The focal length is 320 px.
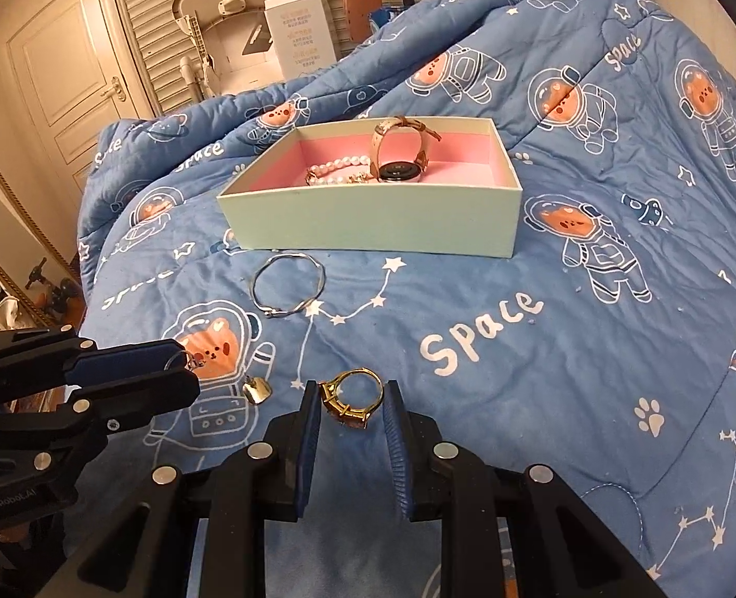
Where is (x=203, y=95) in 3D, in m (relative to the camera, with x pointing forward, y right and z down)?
(1.012, -0.674, -0.865)

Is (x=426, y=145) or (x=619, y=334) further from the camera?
(x=426, y=145)

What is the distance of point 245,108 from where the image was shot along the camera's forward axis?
347mm

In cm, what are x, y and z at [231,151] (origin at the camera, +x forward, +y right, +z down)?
(34.4, -16.9, -18.6)

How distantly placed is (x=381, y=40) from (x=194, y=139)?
0.274 m

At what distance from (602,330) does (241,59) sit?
1525mm

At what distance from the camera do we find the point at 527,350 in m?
0.142

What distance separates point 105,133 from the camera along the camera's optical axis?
0.303 meters

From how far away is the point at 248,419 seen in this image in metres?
0.135

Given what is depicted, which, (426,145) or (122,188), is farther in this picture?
(122,188)

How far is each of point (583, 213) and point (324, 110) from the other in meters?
0.311

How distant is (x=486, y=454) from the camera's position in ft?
0.374

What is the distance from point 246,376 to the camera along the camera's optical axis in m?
0.153

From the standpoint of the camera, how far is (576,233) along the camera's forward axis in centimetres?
19.3

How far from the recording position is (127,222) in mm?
298

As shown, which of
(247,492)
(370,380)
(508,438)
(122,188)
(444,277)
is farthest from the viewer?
(122,188)

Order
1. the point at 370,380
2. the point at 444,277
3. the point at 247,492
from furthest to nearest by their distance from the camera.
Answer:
1. the point at 444,277
2. the point at 370,380
3. the point at 247,492

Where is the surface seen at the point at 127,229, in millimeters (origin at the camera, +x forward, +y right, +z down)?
(296, -286, -86)

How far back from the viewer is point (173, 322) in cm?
18.5

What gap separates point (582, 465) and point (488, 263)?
12.6cm

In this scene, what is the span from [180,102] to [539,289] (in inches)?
62.53

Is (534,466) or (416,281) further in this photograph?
(416,281)

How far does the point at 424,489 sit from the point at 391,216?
151 mm
